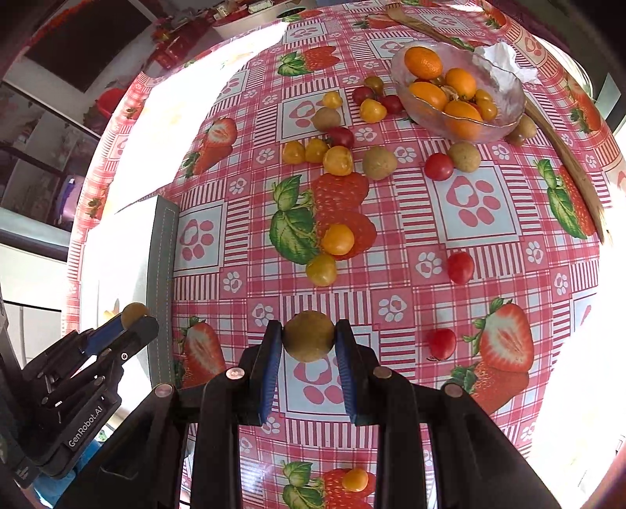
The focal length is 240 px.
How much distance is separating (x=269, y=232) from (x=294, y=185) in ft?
0.150

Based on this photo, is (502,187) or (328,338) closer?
(328,338)

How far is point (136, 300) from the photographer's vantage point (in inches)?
9.23

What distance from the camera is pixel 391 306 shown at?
156 mm

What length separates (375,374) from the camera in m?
0.074

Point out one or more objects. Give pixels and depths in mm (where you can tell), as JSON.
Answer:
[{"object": "glass bowl", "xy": [504, 93]}, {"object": "strawberry-print tablecloth", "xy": [473, 204], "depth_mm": 148}, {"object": "long wooden stick", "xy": [563, 148]}]

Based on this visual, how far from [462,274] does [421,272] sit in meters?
0.030

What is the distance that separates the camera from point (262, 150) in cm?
21.8

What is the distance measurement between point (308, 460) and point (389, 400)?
0.149 meters

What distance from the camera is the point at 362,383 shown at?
7.1 centimetres

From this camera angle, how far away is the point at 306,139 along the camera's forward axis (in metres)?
0.204

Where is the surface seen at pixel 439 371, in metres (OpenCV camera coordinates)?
(0.091, 0.072, 0.137)

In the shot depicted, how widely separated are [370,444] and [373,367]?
0.378 ft

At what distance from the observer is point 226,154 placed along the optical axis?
23.3 centimetres

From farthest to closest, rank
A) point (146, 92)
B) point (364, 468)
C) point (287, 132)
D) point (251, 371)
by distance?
point (146, 92) > point (287, 132) > point (364, 468) > point (251, 371)

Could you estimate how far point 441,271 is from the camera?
150 millimetres

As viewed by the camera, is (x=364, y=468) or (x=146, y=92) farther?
(x=146, y=92)

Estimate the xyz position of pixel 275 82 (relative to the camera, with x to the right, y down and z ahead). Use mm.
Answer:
(-41, -237, 241)
